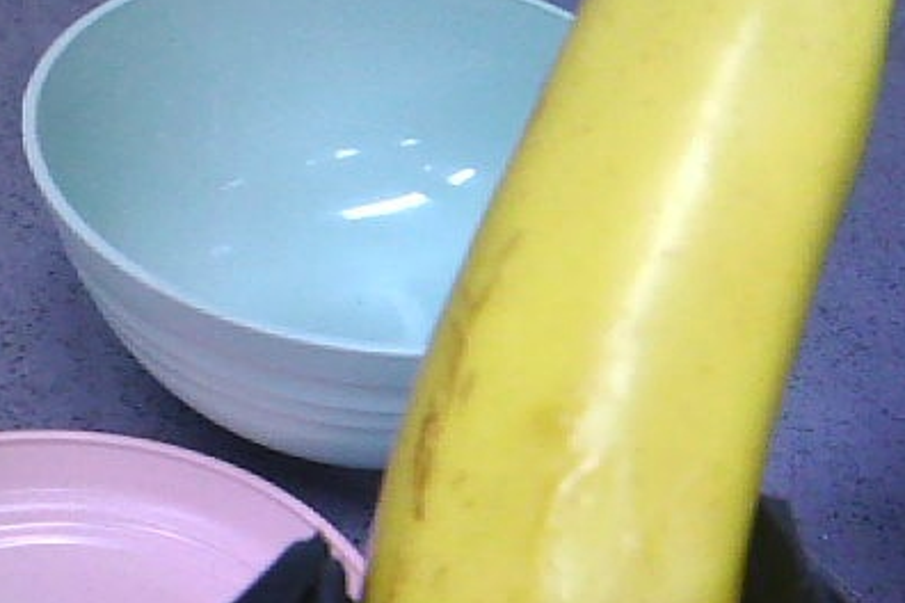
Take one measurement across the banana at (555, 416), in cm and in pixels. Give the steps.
Real span ≈ 3.5 cm
Edge pixels: (415, 395), (765, 449)
Apparent span = sqrt((765 - 415)^2 + (449 - 395)^2) = 354 px
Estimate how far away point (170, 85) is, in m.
0.37
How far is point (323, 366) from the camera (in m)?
0.27
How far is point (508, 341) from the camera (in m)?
0.11
